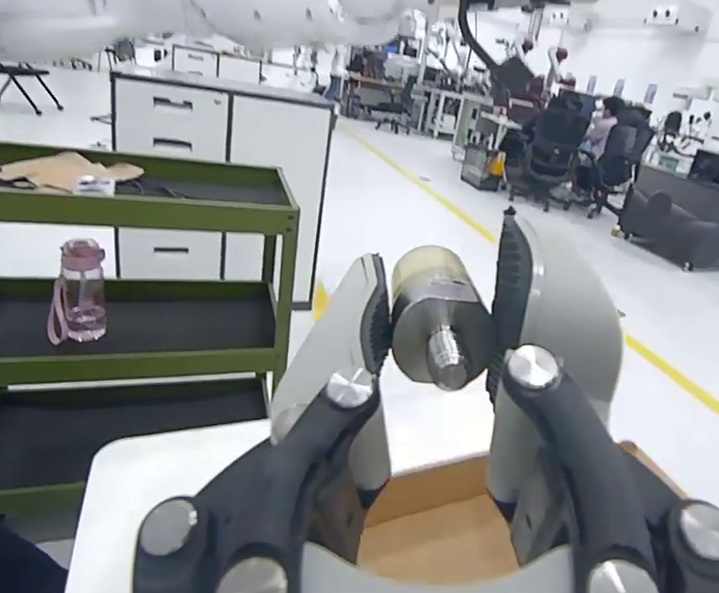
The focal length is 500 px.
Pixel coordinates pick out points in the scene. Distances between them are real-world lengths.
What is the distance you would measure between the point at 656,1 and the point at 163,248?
20.186 ft

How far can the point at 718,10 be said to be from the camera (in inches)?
173.50

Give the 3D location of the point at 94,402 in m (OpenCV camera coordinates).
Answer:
(-0.614, 0.244, 1.311)

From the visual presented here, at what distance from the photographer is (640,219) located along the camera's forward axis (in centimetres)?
335.3

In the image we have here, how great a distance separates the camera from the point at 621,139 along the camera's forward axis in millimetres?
3701

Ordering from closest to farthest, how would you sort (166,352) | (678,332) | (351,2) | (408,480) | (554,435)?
(554,435), (351,2), (408,480), (166,352), (678,332)

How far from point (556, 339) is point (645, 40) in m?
6.75

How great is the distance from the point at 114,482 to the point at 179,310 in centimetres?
67.8

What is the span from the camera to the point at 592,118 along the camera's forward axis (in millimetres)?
3746

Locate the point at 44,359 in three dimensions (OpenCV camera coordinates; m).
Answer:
(-0.541, 0.107, 0.974)

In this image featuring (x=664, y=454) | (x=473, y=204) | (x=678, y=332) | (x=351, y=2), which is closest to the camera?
(x=351, y=2)

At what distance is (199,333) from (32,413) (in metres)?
0.44

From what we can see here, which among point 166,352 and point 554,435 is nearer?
point 554,435

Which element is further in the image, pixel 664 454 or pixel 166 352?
pixel 664 454

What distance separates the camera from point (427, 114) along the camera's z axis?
567.5cm

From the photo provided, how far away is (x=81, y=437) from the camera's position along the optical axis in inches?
47.94

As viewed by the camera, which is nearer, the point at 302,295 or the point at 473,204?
the point at 302,295

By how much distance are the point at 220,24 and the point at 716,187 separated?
3468 millimetres

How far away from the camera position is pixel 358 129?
18.204ft

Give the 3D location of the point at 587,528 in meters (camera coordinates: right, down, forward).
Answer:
(0.030, 0.031, 0.064)

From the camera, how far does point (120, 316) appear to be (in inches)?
47.16

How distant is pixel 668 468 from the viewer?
4.651 ft

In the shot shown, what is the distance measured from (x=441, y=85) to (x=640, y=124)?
2434 millimetres
